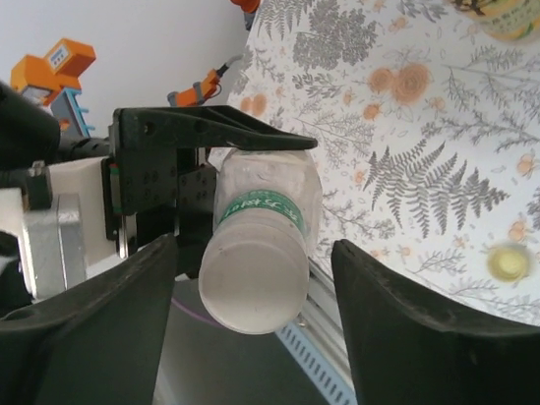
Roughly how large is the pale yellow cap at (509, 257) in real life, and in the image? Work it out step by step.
True span ≈ 3.5 cm
Edge pixels: (509, 243), (509, 282)
Span in the image = 282 − 243 = 39 px
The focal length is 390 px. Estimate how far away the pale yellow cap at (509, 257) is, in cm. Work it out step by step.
Depth = focal length × true span / span in the image = 390 × 3.5 / 39 = 35.0 cm
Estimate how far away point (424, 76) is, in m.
0.422
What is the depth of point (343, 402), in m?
0.470
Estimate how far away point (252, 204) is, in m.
0.164
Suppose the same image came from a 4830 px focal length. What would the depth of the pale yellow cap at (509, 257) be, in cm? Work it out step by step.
Depth = focal length × true span / span in the image = 4830 × 3.5 / 39 = 433.5 cm
